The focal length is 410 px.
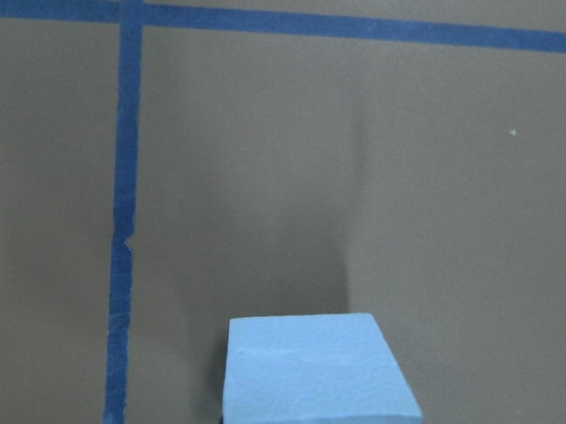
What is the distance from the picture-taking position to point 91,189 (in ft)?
0.606

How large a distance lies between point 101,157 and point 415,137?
144mm

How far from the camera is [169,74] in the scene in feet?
0.606

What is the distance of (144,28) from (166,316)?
0.131 metres

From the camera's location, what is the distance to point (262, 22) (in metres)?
0.186

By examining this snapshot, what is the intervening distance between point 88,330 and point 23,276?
0.125ft

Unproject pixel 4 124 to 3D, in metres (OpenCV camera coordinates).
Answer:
(-0.124, -0.040, 0.182)

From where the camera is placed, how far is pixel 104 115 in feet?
0.603

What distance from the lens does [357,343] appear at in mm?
146

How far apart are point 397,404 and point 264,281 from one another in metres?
0.088

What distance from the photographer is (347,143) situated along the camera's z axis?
0.190m

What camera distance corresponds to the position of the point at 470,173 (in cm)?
19.4

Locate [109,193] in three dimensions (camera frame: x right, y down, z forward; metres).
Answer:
(-0.078, -0.009, 0.185)

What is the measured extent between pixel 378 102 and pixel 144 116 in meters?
0.107

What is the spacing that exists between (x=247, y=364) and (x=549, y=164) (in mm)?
169

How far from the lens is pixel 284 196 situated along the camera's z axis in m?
0.190

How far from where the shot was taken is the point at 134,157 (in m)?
0.185

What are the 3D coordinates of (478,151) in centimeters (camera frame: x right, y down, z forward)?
(9.3, -3.0, 19.4)
